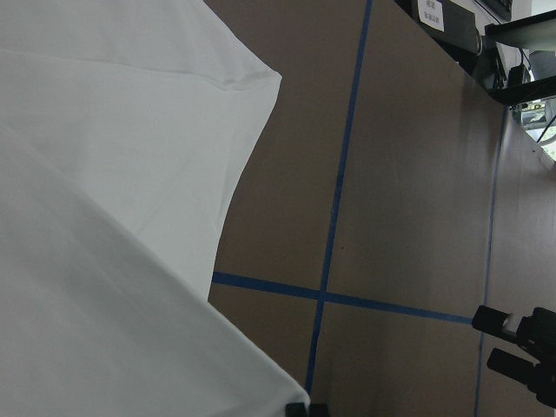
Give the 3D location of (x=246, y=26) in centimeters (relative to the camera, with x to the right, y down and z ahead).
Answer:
(-3.1, -17.6, 38.6)

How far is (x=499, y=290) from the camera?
733 millimetres

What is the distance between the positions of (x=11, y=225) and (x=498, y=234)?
0.75 m

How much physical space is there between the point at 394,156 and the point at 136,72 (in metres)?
0.35

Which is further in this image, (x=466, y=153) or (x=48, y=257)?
(x=466, y=153)

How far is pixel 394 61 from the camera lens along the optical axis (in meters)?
0.54

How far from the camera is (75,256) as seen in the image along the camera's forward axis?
27.6cm

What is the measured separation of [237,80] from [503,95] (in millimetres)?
737

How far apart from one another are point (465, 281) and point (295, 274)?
0.37 metres

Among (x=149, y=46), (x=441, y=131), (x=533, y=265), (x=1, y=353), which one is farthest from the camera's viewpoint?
(x=533, y=265)

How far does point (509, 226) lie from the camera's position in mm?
774

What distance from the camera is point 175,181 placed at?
33.0cm

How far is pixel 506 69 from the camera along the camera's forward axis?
0.99 metres

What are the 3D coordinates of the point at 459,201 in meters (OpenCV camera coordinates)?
(0.289, -0.014, 0.647)

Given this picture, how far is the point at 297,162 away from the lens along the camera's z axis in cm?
42.3

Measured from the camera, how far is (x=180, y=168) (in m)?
0.33

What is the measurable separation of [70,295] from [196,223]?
0.11m

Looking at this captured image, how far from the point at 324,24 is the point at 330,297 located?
307mm

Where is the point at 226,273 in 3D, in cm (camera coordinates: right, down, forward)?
(-4.7, 5.6, 36.2)

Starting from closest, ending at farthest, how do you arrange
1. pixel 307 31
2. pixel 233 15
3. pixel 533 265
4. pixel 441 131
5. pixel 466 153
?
pixel 233 15 → pixel 307 31 → pixel 441 131 → pixel 466 153 → pixel 533 265

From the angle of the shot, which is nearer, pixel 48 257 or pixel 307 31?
pixel 48 257

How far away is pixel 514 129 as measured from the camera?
0.81 m

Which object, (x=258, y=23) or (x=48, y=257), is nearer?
(x=48, y=257)
